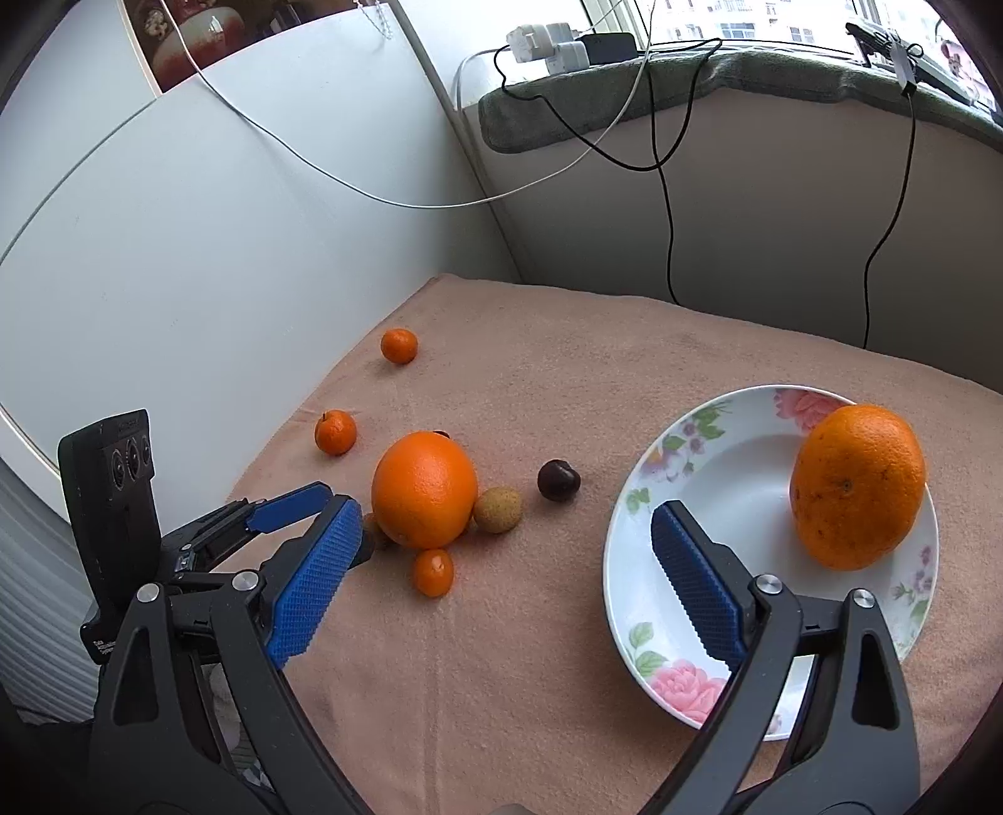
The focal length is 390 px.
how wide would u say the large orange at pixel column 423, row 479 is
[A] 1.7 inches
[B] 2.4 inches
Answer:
[B] 2.4 inches
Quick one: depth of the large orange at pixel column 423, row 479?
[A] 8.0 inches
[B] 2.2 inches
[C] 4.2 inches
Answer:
[A] 8.0 inches
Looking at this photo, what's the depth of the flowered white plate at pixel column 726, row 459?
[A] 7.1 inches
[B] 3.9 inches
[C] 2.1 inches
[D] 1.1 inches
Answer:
[A] 7.1 inches
